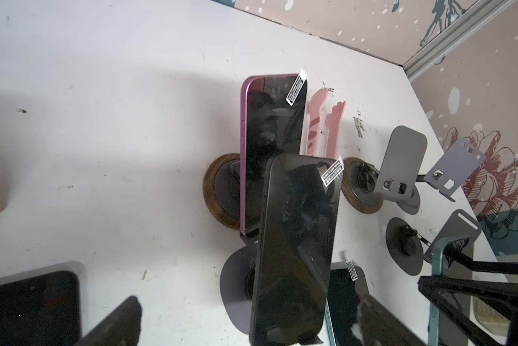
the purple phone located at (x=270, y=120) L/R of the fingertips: Right.
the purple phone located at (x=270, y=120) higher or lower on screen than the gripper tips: Higher.
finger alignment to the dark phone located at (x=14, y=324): Left 16.7cm; down 7.4cm.
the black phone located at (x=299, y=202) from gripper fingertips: 9.4cm.
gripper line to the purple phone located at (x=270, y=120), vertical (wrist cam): Up 4.1cm.
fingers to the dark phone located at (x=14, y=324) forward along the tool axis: 4.1cm.
